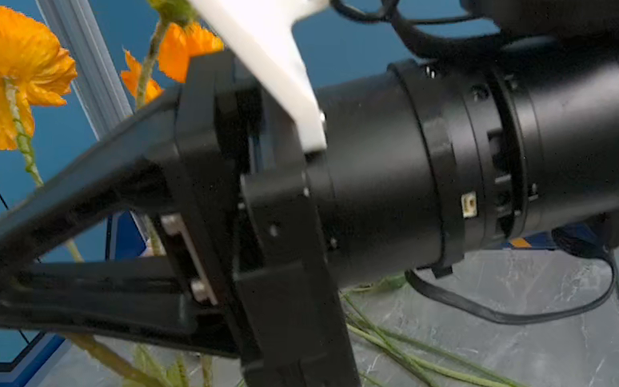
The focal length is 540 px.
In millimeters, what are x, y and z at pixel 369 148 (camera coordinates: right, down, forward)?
(17, -11, 146)

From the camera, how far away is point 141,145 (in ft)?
0.465

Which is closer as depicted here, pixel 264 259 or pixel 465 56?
pixel 264 259

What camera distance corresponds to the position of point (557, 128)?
0.142 m

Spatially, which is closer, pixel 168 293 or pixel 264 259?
pixel 264 259

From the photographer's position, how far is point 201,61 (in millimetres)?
183

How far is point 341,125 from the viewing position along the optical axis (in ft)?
0.491

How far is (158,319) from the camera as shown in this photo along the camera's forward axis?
0.165 metres

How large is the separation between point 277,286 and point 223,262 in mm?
28

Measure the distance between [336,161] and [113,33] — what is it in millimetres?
784

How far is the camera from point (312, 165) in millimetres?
146

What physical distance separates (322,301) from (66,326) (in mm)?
83

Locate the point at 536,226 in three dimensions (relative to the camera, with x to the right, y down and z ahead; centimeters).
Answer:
(6.9, 0.9, 15.4)

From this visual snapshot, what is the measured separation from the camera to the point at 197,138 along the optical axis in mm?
135

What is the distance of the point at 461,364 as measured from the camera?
1.889 feet

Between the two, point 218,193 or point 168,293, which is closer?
point 218,193

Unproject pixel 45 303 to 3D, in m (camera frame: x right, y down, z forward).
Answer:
(-0.071, 0.030, 0.167)

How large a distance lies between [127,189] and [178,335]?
0.044 metres

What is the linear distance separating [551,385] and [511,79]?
18.74 inches

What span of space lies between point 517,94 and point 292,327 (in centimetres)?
8.4

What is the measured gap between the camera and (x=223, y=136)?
0.469ft
